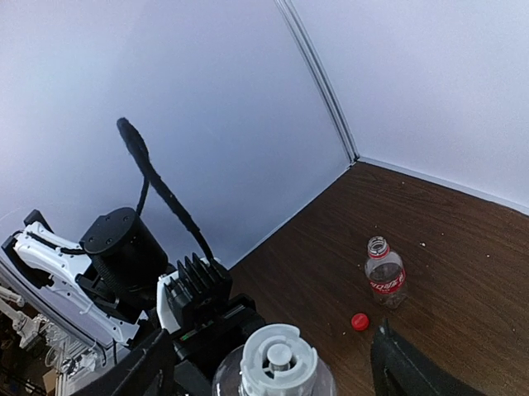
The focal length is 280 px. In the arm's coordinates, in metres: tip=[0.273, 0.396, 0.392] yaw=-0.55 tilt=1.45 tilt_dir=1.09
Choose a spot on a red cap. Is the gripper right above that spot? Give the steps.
Red cap: pixel (359, 322)
Going straight down, the gripper lands at: (285, 356)
Error right in the image: about -0.011 m (as if seen from straight overhead; perspective puts the point's pixel right of the landing spot)
Error up in the image: about 0.207 m
Image right, in the arm's axes = (cos(yaw), sin(yaw)) = (cos(-0.55), sin(-0.55)) = (0.853, -0.523)
Image up, in the arm's axes = (-sin(yaw), cos(yaw)) = (0.523, 0.853)
Move = error right * image right + error up * image up = -0.011 * (0.853, -0.523) + 0.207 * (0.523, 0.853) = (0.099, 0.182) m
Target = tip + move = (0.273, 0.396) + (0.099, 0.182) = (0.372, 0.578) m
Distance to move = sqrt(0.099^2 + 0.182^2) = 0.207 m
Lined up (within 0.02 m)? 0.207 >= 0.02, so no
